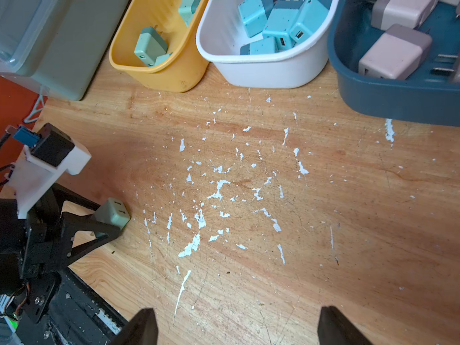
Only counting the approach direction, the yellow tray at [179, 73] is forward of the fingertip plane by 28.4 centimeters.
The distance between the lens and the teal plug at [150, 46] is 36.7 centimeters.
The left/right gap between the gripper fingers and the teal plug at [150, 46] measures 14.7 centimeters to the left.
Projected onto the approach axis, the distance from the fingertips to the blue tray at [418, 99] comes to 12.1 centimeters.
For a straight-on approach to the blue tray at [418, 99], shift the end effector 13.8 centimeters to the right and 7.2 centimeters up.
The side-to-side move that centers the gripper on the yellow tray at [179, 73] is 8.4 centimeters to the left.
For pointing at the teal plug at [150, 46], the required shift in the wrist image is up.
